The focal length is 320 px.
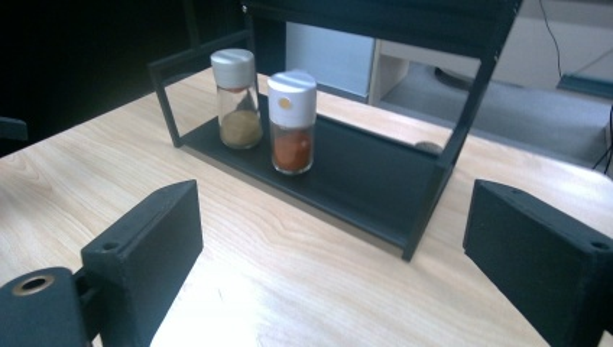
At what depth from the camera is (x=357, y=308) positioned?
12.10 inches

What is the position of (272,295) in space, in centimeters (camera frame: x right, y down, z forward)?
(-3.4, 12.4, 31.9)

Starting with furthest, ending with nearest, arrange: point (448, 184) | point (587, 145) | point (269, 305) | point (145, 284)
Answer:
point (587, 145) > point (448, 184) > point (269, 305) > point (145, 284)

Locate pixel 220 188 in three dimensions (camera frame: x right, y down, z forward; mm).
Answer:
(-119, 21, 437)

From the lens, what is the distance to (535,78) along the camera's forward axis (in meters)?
1.350

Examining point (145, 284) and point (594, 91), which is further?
point (594, 91)

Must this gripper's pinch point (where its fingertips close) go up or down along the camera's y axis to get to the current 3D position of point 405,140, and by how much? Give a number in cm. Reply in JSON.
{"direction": "up", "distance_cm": 6.1}

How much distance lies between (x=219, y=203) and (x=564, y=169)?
504 mm

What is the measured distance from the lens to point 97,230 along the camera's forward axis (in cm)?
37.8

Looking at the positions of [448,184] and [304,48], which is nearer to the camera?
[448,184]

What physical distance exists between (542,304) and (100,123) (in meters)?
0.662

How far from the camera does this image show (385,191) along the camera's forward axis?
0.414 metres

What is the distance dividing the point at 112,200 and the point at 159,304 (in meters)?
0.413

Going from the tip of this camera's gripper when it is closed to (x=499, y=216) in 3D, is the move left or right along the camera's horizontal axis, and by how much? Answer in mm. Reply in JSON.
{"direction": "right", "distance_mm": 43}

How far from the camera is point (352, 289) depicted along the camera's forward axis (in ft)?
1.060

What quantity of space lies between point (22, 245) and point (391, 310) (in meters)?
0.420

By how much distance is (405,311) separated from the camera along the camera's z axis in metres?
0.305

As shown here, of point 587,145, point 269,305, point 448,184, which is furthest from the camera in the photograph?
point 587,145

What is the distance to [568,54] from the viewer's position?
4.072 ft

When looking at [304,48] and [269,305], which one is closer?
[269,305]

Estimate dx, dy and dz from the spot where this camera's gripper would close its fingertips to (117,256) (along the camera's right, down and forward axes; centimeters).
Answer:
(-4.4, 0.9, -5.3)

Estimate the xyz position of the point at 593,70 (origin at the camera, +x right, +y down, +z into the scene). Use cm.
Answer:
(111.5, -40.3, 121.7)

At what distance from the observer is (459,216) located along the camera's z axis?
0.399 m

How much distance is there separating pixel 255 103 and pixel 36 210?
0.318 metres

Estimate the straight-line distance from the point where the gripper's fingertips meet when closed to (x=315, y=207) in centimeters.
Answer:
29.3

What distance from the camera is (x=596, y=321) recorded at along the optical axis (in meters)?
0.064

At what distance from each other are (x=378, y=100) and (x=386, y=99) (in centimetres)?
11.1
